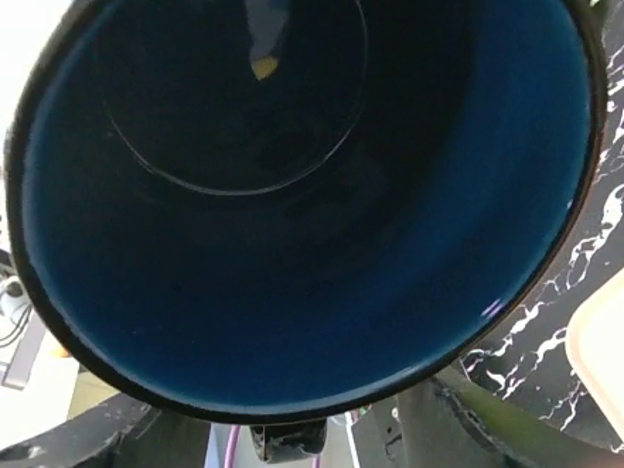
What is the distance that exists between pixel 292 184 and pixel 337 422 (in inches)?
19.50

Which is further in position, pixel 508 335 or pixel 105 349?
pixel 508 335

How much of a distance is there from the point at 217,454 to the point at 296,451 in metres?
0.715

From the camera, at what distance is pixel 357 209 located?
138mm

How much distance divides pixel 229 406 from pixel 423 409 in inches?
1.35

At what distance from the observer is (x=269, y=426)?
11.2 centimetres

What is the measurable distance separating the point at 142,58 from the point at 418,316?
8.4 cm

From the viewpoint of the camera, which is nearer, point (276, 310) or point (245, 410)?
point (245, 410)

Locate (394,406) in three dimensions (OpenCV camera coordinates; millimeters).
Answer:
(79, 167, 524)

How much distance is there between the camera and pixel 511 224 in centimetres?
10.0

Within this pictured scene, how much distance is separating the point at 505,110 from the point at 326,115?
0.183 feet

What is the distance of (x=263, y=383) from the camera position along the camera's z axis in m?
0.104

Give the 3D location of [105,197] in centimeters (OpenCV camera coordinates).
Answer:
(-4.1, -0.7, 11.0)

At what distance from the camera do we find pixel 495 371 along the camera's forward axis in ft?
1.477

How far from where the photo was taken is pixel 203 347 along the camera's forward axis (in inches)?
4.13

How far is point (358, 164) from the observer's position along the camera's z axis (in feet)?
0.465

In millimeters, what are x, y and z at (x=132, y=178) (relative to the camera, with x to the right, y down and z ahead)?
(-41, -12, 127)

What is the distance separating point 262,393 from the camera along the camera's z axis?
0.101m

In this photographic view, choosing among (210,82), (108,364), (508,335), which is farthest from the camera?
(508,335)

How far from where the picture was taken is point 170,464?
0.089 metres

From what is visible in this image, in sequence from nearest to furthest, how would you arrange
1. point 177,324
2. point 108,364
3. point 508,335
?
1. point 108,364
2. point 177,324
3. point 508,335

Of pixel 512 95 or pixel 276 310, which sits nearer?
pixel 512 95

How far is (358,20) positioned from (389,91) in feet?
0.063
